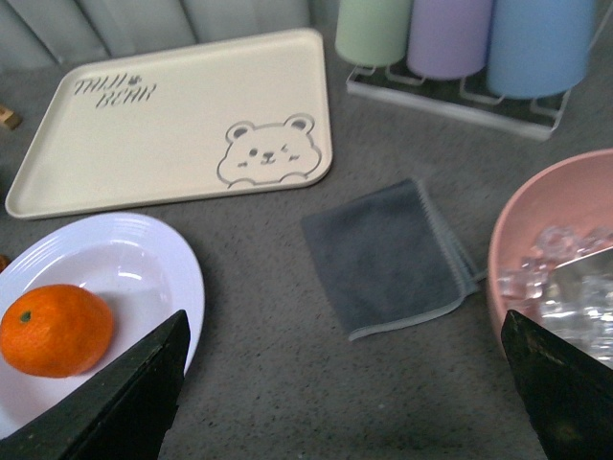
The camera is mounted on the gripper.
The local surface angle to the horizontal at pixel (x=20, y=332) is 14°.
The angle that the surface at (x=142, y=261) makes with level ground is 48°.
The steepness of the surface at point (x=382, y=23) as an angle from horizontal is 85°.
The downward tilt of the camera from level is 57°.
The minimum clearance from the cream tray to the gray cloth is 3.6 centimetres.
